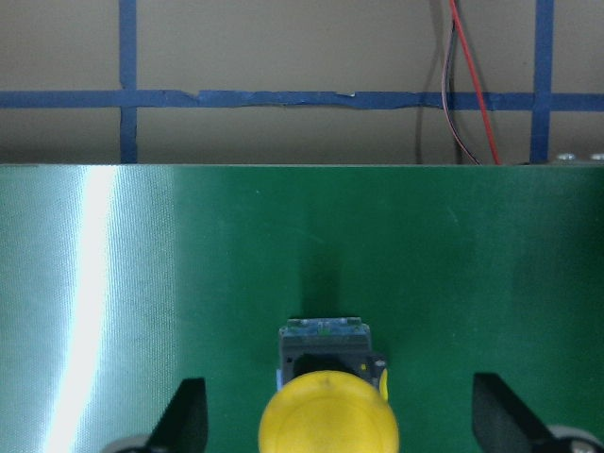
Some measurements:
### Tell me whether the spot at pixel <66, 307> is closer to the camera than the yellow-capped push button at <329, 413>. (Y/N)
N

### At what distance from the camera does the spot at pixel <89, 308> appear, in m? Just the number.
0.192

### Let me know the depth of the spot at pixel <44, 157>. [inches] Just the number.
10.1

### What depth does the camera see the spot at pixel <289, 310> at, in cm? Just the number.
18.9

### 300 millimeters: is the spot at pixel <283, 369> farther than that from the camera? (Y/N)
N

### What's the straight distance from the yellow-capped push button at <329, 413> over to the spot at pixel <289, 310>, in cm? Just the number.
5.8

